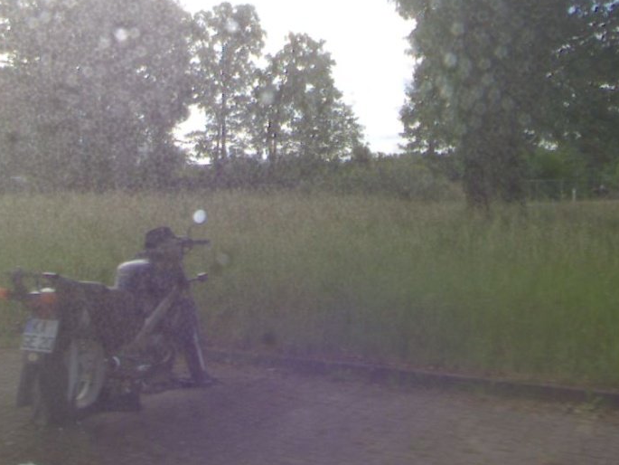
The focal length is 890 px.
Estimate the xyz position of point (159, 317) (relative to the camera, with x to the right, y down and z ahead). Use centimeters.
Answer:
(-107, 57, 622)

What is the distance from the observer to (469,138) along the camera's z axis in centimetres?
2596

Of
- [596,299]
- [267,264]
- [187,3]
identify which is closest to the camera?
[596,299]

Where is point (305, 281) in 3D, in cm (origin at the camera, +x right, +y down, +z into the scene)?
(-6, 42, 812)

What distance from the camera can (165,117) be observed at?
179 ft

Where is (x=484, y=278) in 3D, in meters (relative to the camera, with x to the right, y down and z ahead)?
(1.47, 0.36, 7.92)

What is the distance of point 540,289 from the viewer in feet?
25.4

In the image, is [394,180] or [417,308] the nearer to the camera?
[417,308]

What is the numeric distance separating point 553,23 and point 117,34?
4025 cm

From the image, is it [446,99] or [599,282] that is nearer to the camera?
[599,282]

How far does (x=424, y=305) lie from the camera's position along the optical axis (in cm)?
795

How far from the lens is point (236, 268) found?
890 cm

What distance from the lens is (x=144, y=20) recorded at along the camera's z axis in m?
52.3

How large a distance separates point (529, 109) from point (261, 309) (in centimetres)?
1485

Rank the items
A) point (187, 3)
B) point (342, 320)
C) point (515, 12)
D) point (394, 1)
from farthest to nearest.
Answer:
1. point (187, 3)
2. point (394, 1)
3. point (515, 12)
4. point (342, 320)

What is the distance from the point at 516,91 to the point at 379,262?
14110 mm

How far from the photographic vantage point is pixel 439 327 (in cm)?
737

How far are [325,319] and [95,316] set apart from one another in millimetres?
2676

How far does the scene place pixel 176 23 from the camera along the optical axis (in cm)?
5339

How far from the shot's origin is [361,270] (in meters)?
8.25

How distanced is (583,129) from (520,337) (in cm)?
2358

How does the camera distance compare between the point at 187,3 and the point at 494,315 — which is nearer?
the point at 494,315

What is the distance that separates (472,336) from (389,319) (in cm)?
68
